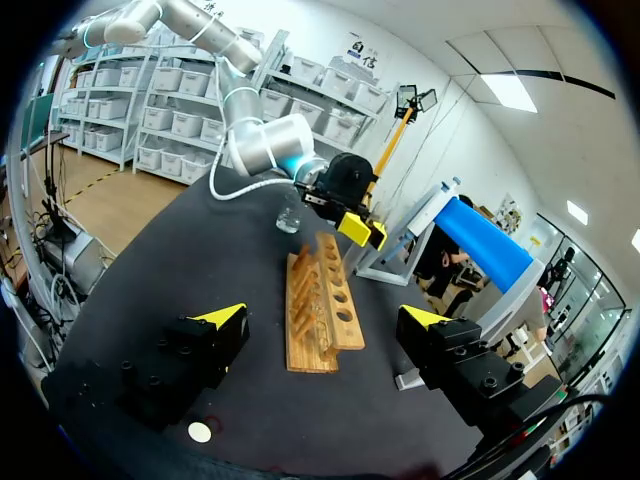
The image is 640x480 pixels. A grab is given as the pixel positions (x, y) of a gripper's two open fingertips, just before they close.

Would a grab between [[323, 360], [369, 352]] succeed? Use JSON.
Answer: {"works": false, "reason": "off_balance"}

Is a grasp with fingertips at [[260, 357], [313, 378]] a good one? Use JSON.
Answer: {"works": false, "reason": "slips"}

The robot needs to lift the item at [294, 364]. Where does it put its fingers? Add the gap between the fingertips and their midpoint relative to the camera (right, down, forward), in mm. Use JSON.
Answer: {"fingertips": [[315, 242], [364, 265]], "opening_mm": 74, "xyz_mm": [22, 28, 286]}

